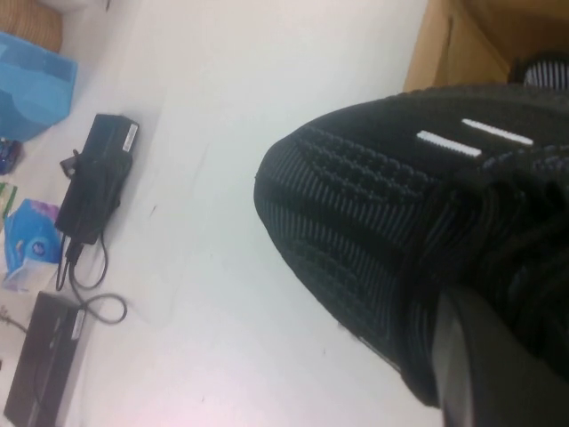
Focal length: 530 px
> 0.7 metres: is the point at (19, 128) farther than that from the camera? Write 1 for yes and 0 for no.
1
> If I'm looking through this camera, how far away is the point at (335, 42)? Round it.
0.60 metres
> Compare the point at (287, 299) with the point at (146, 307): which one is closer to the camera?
the point at (287, 299)
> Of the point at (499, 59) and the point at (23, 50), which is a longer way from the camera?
the point at (23, 50)
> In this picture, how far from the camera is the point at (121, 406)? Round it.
0.67 metres
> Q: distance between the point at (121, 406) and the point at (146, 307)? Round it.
0.12 metres
